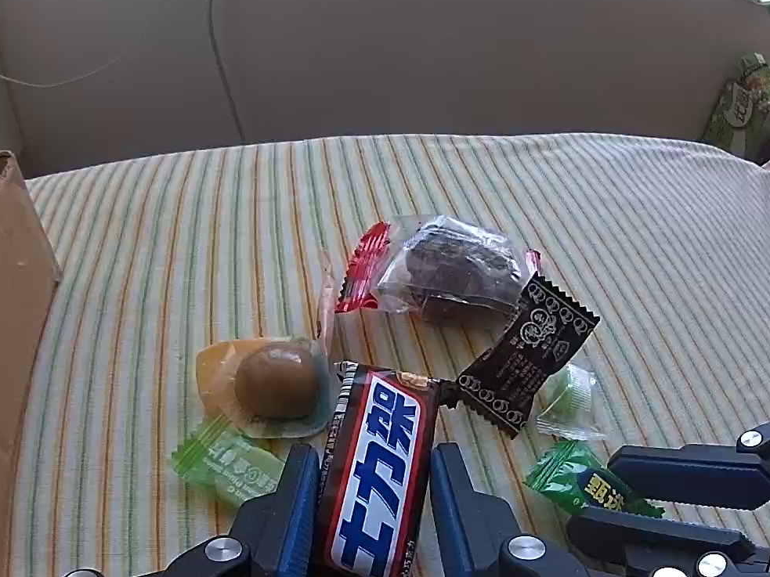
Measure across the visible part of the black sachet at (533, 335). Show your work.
Real size ≈ 5.1 cm
Edge pixels: (477, 413), (565, 292)
Apparent size = √((565 − 477)² + (413 − 292)²) = 150 px
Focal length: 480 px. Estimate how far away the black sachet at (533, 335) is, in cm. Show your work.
Distance = focal length × real size ÷ apparent size = 480 × 5.1 ÷ 150 = 16.3 cm
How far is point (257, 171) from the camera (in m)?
0.23
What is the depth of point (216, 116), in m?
0.54
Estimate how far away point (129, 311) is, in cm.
17.2
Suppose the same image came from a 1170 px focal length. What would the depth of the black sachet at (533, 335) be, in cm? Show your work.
Distance = focal length × real size ÷ apparent size = 1170 × 5.1 ÷ 150 = 39.8 cm
